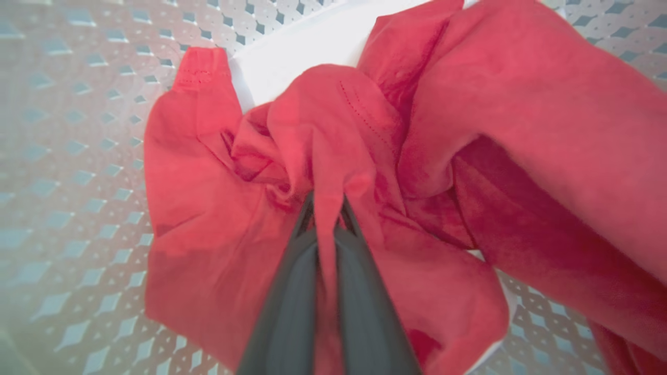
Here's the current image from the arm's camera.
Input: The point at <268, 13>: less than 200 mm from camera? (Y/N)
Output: Y
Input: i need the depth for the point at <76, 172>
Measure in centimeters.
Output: 10.1 cm
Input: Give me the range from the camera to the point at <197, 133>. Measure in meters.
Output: 0.146 m
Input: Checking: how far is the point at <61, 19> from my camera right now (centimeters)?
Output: 7.4 cm
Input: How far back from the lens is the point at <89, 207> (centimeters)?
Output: 10.5 cm
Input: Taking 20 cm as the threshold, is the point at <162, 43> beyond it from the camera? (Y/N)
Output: N
